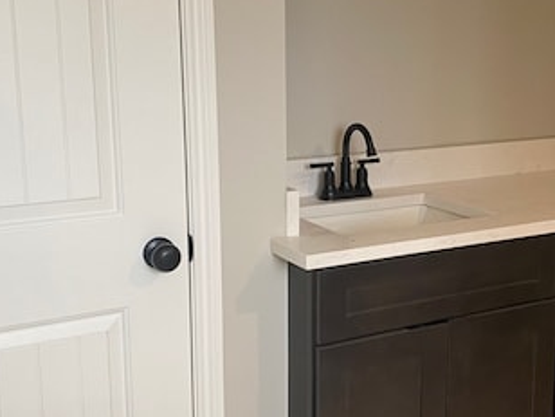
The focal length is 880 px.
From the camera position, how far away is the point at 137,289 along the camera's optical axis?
5.97 ft

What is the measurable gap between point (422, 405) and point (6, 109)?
3.79ft

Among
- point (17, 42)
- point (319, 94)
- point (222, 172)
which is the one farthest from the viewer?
point (319, 94)

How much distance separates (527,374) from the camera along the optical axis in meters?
2.24

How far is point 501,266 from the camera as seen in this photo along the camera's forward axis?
214cm

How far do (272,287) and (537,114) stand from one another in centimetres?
126

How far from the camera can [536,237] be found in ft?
7.13

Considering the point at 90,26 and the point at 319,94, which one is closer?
the point at 90,26

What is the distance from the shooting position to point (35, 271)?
1715mm

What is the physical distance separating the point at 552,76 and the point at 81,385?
5.92 ft

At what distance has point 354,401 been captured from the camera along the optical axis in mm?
2008

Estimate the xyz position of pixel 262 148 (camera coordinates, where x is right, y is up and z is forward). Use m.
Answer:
(-0.03, 0.13, 1.95)

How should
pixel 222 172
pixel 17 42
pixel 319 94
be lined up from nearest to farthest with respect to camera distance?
pixel 17 42
pixel 222 172
pixel 319 94

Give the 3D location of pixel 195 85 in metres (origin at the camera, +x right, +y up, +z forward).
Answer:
(-0.16, 0.25, 1.80)

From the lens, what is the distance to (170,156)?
1.81 m

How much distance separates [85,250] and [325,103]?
3.02 ft

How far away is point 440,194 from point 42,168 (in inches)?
47.4

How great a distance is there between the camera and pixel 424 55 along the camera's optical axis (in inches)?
101

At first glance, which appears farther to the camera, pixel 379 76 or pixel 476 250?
pixel 379 76

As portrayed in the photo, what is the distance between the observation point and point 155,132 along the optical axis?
1.78 metres

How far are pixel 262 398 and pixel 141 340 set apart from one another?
364mm

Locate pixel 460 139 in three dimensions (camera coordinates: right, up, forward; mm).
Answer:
(564, 211, 2679)

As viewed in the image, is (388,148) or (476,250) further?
(388,148)
